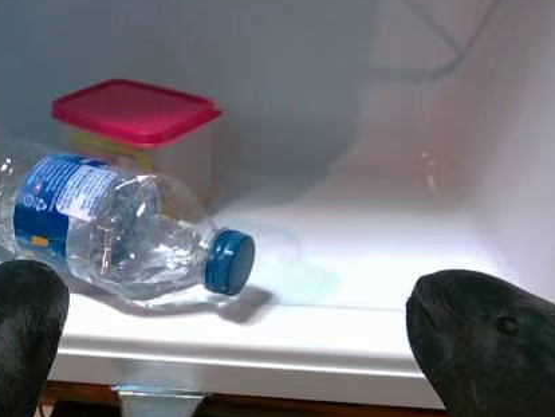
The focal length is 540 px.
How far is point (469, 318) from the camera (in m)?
0.080
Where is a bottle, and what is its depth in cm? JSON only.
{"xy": [133, 233], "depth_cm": 25.1}
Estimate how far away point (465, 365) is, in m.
0.082
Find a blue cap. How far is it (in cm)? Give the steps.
Position in the image: (233, 250)
Opposite edges: (222, 292), (237, 231)
Size in the image = √((237 − 222)² + (292 − 231)²) = 63 px
True size ≈ 2.8 cm
Distance = focal length × true size / size in the image = 540 × 2.8 / 63 = 24.0 cm
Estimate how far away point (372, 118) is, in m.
0.361
